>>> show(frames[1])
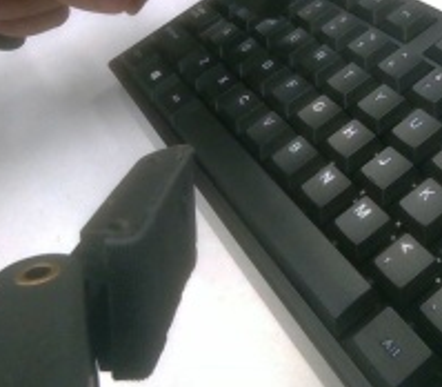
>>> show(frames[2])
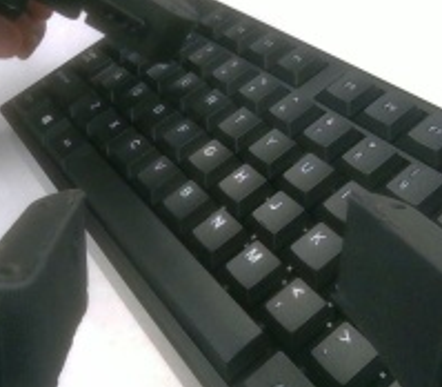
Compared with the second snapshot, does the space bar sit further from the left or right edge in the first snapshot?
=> Left
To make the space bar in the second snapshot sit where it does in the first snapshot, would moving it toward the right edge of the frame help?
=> Yes
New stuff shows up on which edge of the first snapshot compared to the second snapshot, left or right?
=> Left
